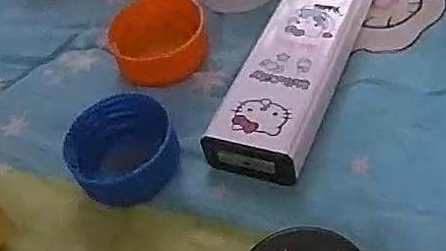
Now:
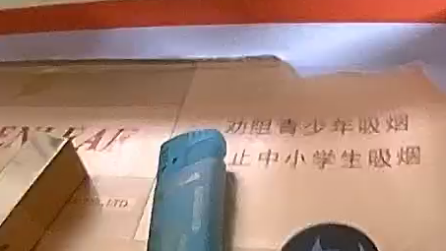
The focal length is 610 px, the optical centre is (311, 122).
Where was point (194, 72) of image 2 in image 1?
out of view
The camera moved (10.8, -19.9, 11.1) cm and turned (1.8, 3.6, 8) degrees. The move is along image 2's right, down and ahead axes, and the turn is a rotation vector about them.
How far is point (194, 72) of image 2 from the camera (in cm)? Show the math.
Same point in image 1: out of view, so can't triangulate
Estimated depth ≈ 23.8 cm
